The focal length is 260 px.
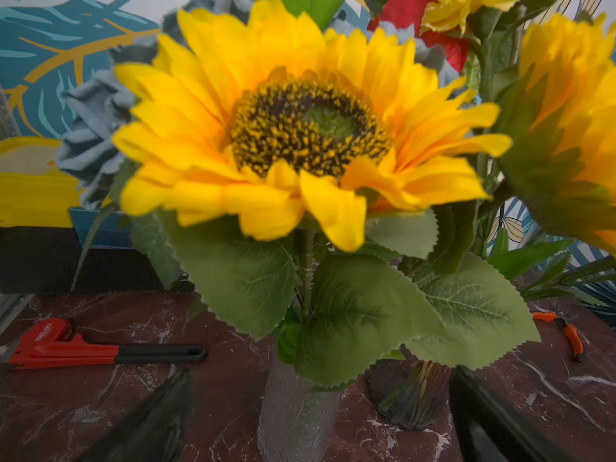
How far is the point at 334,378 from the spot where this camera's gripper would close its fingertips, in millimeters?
25

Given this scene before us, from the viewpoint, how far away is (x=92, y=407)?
0.310m

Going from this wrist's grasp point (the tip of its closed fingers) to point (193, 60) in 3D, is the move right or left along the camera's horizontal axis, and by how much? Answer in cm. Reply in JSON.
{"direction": "left", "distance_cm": 3.7}

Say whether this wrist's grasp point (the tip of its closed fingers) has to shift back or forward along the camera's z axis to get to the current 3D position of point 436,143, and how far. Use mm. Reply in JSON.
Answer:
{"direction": "back", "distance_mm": 23}

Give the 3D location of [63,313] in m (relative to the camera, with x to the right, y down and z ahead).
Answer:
(-0.355, 0.113, 0.395)

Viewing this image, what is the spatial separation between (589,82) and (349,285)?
106 millimetres

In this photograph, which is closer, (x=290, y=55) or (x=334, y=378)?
(x=290, y=55)

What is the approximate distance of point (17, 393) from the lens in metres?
0.311

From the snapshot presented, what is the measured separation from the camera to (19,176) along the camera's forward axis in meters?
0.333

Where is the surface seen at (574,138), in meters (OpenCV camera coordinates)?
(0.081, -0.026, 0.074)

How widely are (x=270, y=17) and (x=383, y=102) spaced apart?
0.149 feet

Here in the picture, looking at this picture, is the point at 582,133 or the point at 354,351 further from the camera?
the point at 354,351

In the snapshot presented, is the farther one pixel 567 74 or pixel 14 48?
pixel 14 48

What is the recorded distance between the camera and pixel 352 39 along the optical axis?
0.088m

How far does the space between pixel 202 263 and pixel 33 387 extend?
39.8 centimetres

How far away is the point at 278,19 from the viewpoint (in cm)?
8.6

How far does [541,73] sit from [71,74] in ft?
1.866

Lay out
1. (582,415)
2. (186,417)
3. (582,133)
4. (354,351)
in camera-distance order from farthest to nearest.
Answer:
(582,415), (354,351), (186,417), (582,133)

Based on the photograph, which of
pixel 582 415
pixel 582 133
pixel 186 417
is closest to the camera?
pixel 582 133

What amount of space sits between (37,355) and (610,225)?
51.4 cm

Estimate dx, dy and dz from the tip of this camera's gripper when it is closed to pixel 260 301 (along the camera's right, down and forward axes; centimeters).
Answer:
(-2.5, -2.2, 1.5)

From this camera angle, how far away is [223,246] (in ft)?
0.309

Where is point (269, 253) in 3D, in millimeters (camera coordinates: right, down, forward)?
(-16, 9, 113)

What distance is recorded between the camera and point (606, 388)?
1.384 feet

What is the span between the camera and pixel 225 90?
7.7 cm

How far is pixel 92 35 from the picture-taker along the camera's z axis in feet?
1.274
